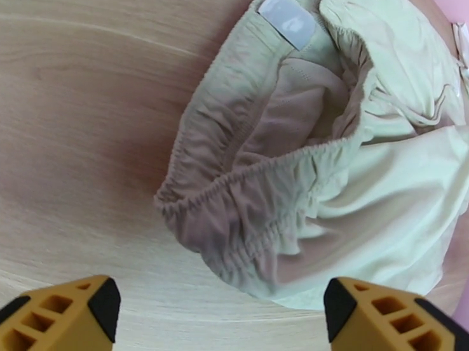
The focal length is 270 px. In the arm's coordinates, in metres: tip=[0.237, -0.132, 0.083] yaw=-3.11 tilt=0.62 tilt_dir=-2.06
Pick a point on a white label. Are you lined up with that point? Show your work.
White label: at (295, 23)
Going straight down, the gripper lands at: (181, 245)
Offset right in the image: about 0.086 m
Offset up in the image: about 0.164 m
Image right, in the arm's axes = (cos(yaw), sin(yaw)) = (cos(-3.11), sin(-3.11)) = (-1.000, -0.032)
Image up, in the arm's axes = (-sin(yaw), cos(yaw)) = (0.032, -1.000)
Move = offset right * image right + offset up * image up = 0.086 * (-1.000, -0.032) + 0.164 * (0.032, -1.000) = (-0.081, -0.167) m
Goal = tip + move = (0.237, -0.132) + (-0.081, -0.167) = (0.156, -0.299) m
Length of the move = sqrt((-0.081)^2 + (-0.167)^2) = 0.186 m
Lined up (within 0.02 m)? 0.186 >= 0.02, so no
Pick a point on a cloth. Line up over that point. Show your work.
Cloth: at (319, 164)
Going straight down, the gripper lands at: (181, 245)
Offset right in the image: about 0.069 m
Offset up in the image: about 0.050 m
Image right, in the arm's axes = (cos(yaw), sin(yaw)) = (cos(-3.11), sin(-3.11)) = (-1.000, -0.032)
Image up, in the arm's axes = (-sin(yaw), cos(yaw)) = (0.032, -1.000)
Move = offset right * image right + offset up * image up = 0.069 * (-1.000, -0.032) + 0.050 * (0.032, -1.000) = (-0.067, -0.052) m
Goal = tip + move = (0.237, -0.132) + (-0.067, -0.052) = (0.170, -0.184) m
Length of the move = sqrt((-0.067)^2 + (-0.052)^2) = 0.085 m
Lined up already (within 0.02 m)? 0.085 >= 0.02, so no
